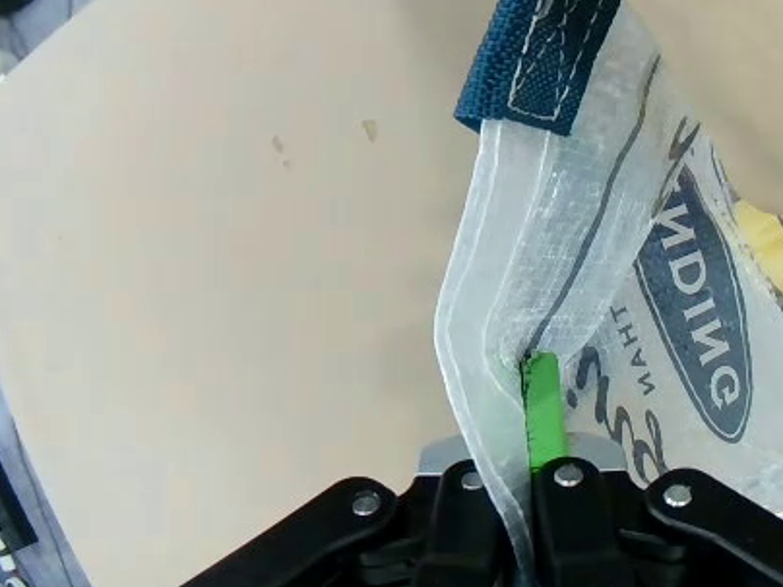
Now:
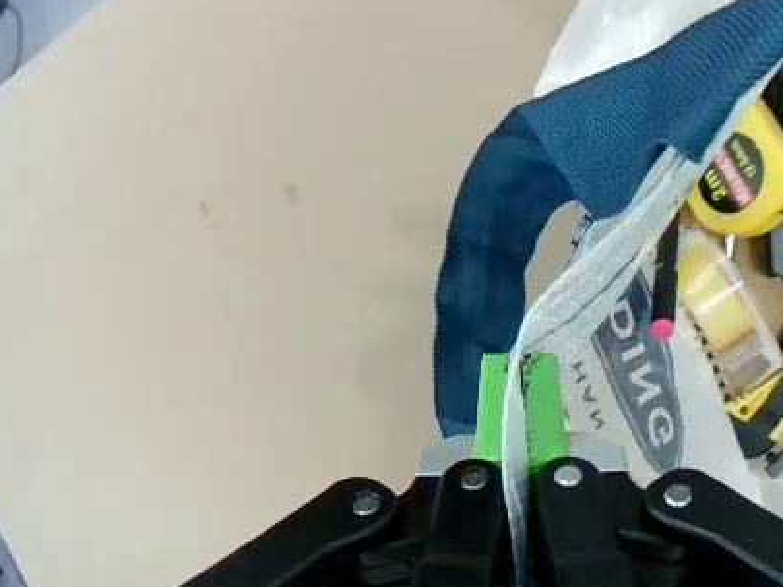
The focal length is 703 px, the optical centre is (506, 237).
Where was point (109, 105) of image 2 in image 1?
[173, 49]
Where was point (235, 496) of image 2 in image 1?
[292, 448]
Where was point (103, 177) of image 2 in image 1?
[165, 120]
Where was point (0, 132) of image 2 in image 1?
[58, 78]
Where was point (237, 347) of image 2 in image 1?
[301, 293]
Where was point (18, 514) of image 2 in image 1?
[61, 468]
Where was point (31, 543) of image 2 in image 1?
[74, 498]
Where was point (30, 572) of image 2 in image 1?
[70, 528]
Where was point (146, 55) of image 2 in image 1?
out of view
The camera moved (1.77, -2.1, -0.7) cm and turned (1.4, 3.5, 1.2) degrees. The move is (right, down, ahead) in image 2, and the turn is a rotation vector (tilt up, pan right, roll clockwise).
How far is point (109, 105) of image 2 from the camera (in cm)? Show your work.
Match in image 1: (173, 49)
Lens distortion: too large to triangulate
Depth by eye ≈ 40.8 cm
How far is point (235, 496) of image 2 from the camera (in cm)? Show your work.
Match in image 1: (292, 448)
Lens distortion: too large to triangulate
Depth by eye ≈ 39.6 cm
